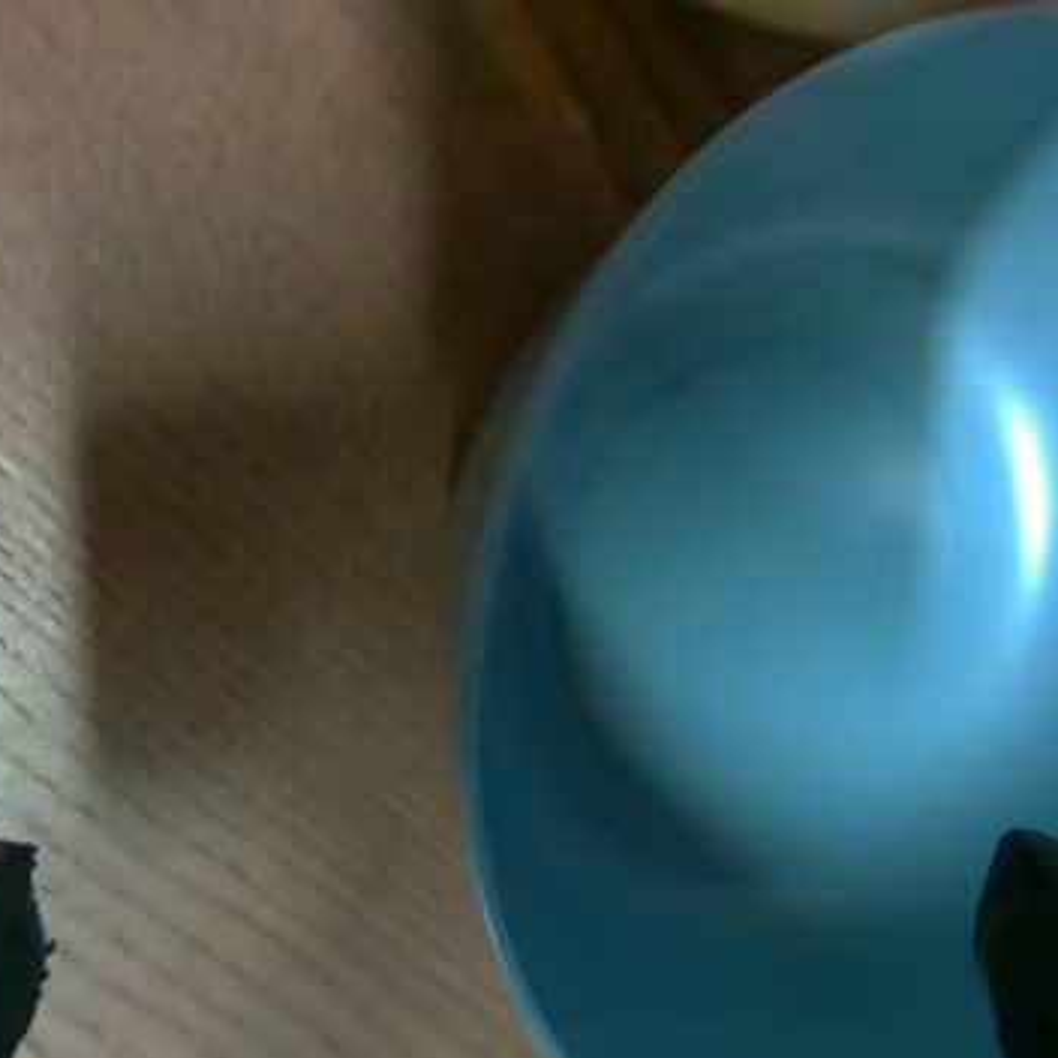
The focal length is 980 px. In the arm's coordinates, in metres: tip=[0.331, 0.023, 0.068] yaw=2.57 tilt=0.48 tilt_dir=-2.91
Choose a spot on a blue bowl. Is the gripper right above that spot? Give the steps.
Blue bowl: at (954, 557)
Where the gripper would land: (331, 688)
Offset right in the image ≈ 0.132 m
Offset up in the image ≈ 0.018 m
Image right, in the arm's axes = (cos(yaw), sin(yaw)) = (cos(2.57), sin(2.57)) = (-0.841, 0.541)
Image up, in the arm's axes = (-sin(yaw), cos(yaw)) = (-0.541, -0.841)
Move = offset right * image right + offset up * image up = 0.132 * (-0.841, 0.541) + 0.018 * (-0.541, -0.841) = (-0.121, 0.056) m
New position = tip + move = (0.331, 0.023) + (-0.121, 0.056) = (0.210, 0.079) m
Length of the move = sqrt((-0.121)^2 + 0.056^2) = 0.133 m
Lined up (within 0.02 m)? 0.133 >= 0.02, so no
